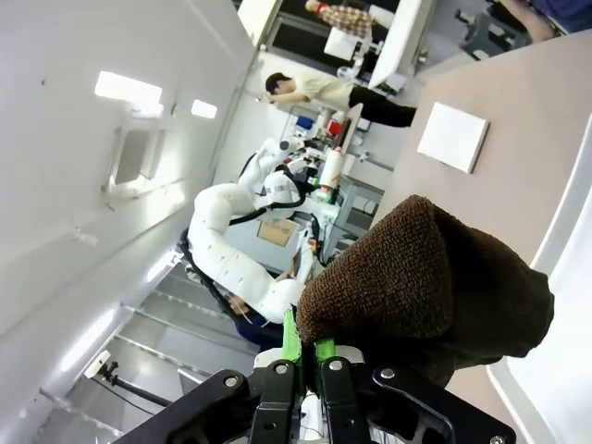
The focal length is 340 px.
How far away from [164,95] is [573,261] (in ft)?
10.29

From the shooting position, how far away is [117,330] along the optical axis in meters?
3.31

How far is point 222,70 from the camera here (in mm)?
3788

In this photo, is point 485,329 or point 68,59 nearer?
point 485,329

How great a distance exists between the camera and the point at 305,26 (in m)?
4.58

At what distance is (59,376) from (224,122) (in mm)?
3913

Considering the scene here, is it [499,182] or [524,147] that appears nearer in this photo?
[524,147]

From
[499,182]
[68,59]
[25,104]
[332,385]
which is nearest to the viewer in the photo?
[332,385]

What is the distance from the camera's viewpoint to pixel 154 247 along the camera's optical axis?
3.84 metres

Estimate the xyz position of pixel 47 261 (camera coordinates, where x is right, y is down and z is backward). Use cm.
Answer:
(-172.7, 23.1, -190.2)

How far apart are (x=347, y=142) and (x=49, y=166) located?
6.212 feet

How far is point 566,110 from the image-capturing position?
33.3 centimetres

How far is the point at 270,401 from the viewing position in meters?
0.09

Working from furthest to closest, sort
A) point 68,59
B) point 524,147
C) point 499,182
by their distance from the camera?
point 68,59 → point 499,182 → point 524,147

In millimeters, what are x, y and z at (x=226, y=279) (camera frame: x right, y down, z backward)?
(-182, 135, -863)

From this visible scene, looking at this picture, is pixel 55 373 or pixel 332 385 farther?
pixel 55 373

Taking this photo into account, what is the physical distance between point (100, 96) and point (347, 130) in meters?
1.69

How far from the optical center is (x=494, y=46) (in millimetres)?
1660

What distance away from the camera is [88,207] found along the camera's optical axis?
224.0 centimetres

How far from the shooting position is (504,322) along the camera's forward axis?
0.420 feet

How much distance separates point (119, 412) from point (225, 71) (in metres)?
4.12

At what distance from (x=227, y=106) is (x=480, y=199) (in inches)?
177.98

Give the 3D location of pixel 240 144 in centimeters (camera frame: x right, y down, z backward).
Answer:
(-87.3, -131.9, -521.4)
